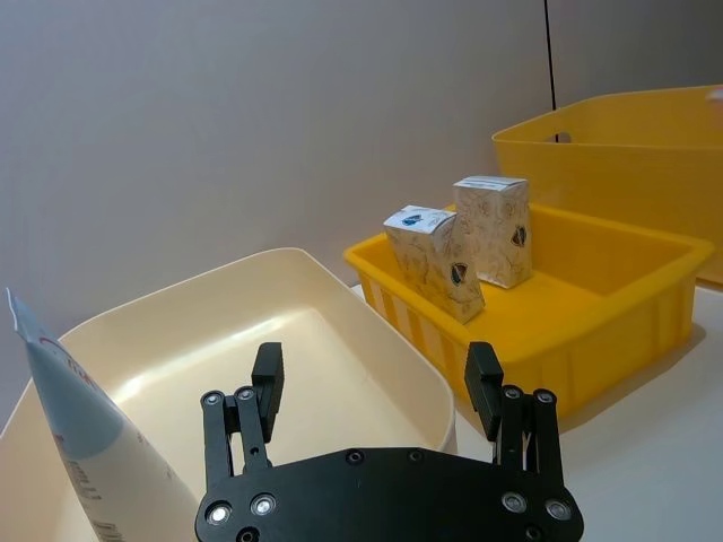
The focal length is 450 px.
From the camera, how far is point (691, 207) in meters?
0.34

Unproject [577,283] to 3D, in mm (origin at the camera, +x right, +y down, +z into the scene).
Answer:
(195, 10, 396)

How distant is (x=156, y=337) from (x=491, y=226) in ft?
1.14

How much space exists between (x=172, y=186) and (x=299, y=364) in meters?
0.21

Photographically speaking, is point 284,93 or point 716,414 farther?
point 284,93

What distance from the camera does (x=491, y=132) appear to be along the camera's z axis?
1.787ft

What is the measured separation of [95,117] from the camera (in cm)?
38.3

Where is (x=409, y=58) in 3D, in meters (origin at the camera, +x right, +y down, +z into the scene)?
(0.053, -0.231, 0.475)

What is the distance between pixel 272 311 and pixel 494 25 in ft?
1.34

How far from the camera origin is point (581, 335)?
0.793ft

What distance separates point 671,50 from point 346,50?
49.2cm

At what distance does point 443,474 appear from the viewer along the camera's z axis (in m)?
0.12

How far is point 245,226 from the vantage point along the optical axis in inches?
18.26

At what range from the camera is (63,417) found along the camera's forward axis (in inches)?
7.04

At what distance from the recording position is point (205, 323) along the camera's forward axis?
1.520 ft

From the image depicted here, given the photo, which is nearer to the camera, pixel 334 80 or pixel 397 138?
pixel 334 80

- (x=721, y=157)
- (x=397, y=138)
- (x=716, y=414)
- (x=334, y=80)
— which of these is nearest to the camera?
(x=716, y=414)

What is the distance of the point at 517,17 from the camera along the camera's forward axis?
511 mm

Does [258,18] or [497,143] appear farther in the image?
[497,143]

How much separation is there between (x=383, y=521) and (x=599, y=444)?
0.20 metres

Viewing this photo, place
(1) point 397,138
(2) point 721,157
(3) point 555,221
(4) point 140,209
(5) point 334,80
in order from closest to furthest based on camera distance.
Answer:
(2) point 721,157 < (3) point 555,221 < (4) point 140,209 < (5) point 334,80 < (1) point 397,138

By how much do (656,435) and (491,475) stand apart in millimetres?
198

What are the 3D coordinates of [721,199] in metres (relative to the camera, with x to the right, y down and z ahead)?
(0.262, -0.054, 0.320)
